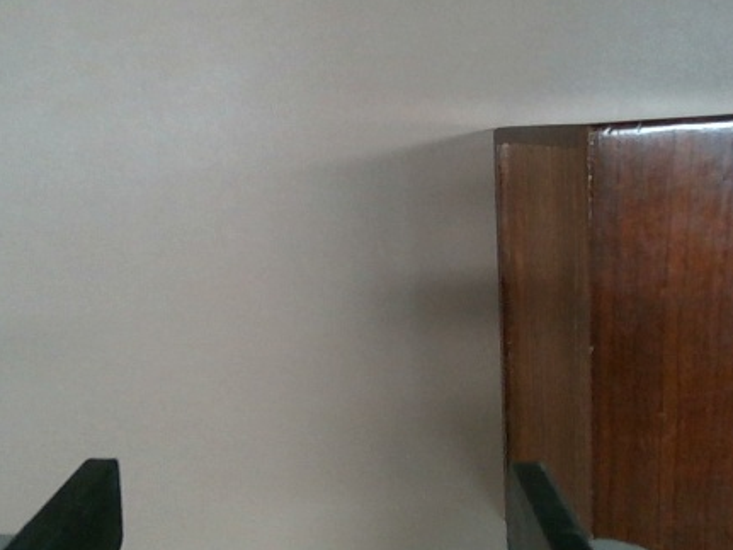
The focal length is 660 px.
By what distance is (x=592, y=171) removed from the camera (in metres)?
0.330

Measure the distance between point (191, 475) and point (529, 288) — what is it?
1.108 ft

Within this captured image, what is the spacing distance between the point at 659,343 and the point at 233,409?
35.8 cm

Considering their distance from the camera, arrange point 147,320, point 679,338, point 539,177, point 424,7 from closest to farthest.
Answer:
point 679,338 < point 539,177 < point 424,7 < point 147,320

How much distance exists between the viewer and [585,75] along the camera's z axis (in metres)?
0.524

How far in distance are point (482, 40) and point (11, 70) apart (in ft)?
1.238

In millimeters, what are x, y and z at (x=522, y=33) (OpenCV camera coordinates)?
(124, -192, 517)

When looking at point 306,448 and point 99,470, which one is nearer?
point 99,470

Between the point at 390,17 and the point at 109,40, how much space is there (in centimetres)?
22.4

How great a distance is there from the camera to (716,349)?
0.348 metres

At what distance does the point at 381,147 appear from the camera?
0.532 m

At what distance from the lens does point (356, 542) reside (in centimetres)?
59.7

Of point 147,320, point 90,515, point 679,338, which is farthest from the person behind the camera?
point 147,320

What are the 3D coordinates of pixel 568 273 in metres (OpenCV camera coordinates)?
(0.114, -0.001, 0.374)

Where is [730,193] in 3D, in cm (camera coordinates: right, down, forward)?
(18.4, -4.1, 33.2)

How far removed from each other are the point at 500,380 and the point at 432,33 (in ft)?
0.964

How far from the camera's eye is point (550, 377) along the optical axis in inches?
16.71

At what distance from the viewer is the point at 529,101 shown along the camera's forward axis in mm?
527

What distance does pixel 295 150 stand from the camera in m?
0.531

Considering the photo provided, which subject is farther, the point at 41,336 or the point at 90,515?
the point at 41,336

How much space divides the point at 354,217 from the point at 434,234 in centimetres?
6.7

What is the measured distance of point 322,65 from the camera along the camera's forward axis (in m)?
0.518

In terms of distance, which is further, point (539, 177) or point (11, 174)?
point (11, 174)
